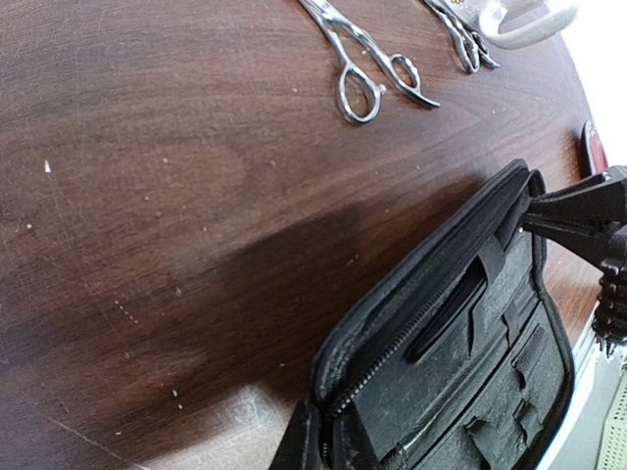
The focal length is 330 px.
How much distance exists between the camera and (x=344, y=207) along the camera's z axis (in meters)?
0.145

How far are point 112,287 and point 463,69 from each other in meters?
0.257

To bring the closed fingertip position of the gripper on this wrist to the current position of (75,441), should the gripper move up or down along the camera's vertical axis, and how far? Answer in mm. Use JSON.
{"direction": "down", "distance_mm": 19}

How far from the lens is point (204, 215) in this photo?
0.378 feet

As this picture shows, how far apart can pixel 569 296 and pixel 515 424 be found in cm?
18.0

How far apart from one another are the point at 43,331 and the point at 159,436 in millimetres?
57

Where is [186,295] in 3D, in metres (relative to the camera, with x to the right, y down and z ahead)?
(-0.048, 0.018, 0.110)

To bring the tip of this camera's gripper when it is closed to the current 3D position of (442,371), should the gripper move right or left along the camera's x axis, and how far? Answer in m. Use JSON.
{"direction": "right", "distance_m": 0.062}

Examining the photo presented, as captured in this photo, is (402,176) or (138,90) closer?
(138,90)

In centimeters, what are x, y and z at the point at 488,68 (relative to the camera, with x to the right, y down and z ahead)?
(14.2, -15.1, 23.0)

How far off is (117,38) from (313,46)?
0.092 m

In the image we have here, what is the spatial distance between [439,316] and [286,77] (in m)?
0.127

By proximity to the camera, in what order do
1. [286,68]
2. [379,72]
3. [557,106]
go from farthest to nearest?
[557,106], [379,72], [286,68]

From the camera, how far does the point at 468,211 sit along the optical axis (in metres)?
0.141

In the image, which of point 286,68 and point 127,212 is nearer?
point 127,212

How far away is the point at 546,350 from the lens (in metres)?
0.225

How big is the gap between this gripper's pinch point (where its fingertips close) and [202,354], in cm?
5.0

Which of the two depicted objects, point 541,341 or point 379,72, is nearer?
point 379,72

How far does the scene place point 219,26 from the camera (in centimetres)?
12.0

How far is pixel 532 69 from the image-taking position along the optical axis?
290mm

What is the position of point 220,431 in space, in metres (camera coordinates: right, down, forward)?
(-0.040, 0.073, 0.111)

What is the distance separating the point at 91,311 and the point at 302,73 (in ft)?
0.433

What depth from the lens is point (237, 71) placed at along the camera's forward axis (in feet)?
0.406

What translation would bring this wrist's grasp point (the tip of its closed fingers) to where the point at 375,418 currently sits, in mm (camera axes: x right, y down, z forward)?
(23, 23, 37)

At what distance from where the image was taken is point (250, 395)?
11.9cm

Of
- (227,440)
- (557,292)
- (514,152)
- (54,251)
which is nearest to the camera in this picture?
(54,251)

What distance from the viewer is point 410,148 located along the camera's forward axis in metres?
0.170
